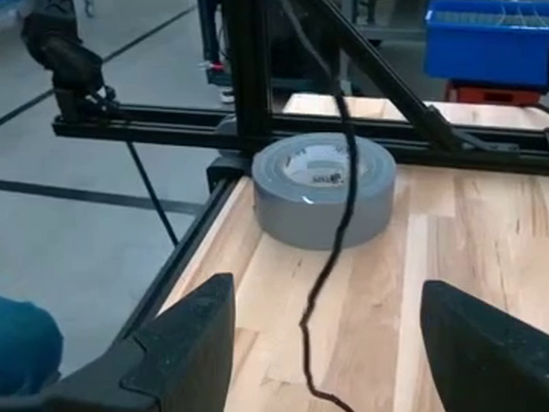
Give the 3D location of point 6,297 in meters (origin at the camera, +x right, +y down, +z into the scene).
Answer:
(-0.817, 0.279, 1.509)

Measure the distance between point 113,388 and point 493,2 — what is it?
225.7cm

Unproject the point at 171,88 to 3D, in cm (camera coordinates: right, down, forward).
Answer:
(-58.2, -66.1, 280.4)

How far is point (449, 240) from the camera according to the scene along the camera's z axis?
0.439 meters

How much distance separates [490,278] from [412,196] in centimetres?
13.0

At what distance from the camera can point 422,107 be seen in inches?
20.47

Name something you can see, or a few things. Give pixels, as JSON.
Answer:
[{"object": "strand", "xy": [321, 280]}]

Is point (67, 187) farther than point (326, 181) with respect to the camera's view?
Yes

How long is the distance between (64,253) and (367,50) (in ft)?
4.762

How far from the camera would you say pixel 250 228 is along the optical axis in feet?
1.544

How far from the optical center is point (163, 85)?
2.855 metres

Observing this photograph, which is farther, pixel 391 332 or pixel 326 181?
pixel 326 181

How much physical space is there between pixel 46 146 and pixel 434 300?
2.509 m

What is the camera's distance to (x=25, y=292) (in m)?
1.517

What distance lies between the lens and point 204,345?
76mm

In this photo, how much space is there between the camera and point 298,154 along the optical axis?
49.4cm

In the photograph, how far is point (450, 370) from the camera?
3.47 inches

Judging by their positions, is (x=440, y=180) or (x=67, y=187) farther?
(x=67, y=187)
